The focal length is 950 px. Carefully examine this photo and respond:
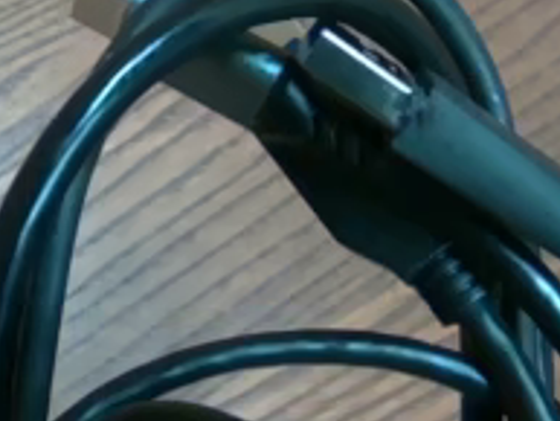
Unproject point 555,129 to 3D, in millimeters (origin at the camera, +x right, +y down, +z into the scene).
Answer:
(93, -28, 361)

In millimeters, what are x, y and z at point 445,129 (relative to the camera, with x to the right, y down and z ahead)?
(16, -8, 103)

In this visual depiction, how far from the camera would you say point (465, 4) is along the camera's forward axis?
363 mm

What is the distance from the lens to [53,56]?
0.985ft

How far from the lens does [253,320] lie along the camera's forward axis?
0.299 meters

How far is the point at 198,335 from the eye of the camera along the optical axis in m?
0.290

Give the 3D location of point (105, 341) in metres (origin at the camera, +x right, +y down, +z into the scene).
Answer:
(-0.052, 0.039, 0.279)

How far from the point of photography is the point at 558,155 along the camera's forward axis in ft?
1.176

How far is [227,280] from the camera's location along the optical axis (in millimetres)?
300

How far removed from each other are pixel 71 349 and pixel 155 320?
2.8 cm

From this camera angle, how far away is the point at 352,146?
10.7 centimetres

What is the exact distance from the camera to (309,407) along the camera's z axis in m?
0.297

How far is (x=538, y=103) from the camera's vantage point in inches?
14.25
